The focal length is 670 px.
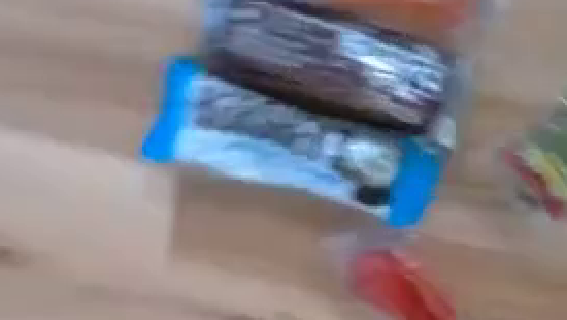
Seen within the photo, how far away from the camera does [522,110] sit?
0.207 metres

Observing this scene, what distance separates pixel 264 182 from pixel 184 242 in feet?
0.156

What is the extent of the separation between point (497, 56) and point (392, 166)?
0.046 metres

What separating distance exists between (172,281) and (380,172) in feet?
0.307

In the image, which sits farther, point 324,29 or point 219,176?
point 219,176

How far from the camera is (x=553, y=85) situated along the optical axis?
0.664 feet

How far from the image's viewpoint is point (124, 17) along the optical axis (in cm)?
22.6

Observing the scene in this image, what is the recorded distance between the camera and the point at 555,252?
0.217 metres

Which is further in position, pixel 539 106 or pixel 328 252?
pixel 328 252

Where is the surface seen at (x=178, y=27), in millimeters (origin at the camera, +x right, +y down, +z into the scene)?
(-33, -42, 223)

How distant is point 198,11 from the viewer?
0.220 meters

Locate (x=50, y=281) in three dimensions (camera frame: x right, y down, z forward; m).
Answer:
(-0.091, 0.048, 0.263)

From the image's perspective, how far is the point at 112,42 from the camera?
22.9 centimetres

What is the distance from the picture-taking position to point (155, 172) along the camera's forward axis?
240mm

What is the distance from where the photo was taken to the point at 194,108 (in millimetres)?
215

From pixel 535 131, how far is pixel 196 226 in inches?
4.71

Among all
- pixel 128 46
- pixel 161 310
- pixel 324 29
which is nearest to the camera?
pixel 324 29

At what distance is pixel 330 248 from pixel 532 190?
71mm

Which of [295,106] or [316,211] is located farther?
[316,211]

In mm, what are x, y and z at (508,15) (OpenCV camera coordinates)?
(67, -42, 200)

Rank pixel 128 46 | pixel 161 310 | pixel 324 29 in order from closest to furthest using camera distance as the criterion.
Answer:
pixel 324 29, pixel 128 46, pixel 161 310

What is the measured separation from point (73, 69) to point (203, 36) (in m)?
0.049

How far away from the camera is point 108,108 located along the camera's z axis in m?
0.236
